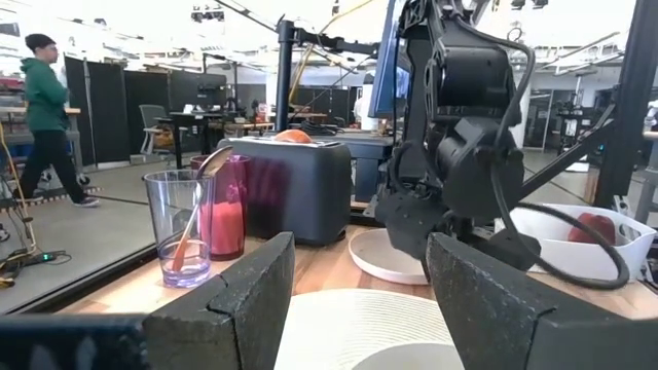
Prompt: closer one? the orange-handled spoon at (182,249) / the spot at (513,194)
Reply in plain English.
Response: Comparing the orange-handled spoon at (182,249) with the spot at (513,194), the nearer to the camera is the spot at (513,194).

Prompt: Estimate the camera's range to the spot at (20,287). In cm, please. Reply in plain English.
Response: From the lens, the spot at (20,287) is about 213.6 cm away.

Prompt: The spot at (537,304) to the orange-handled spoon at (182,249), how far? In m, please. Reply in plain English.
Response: The distance from the spot at (537,304) to the orange-handled spoon at (182,249) is 0.449 m.

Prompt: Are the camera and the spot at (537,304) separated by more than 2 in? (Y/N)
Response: Y

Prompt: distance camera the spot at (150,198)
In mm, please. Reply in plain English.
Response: The depth of the spot at (150,198) is 423 mm.

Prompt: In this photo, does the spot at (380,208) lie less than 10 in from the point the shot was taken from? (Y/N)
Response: N

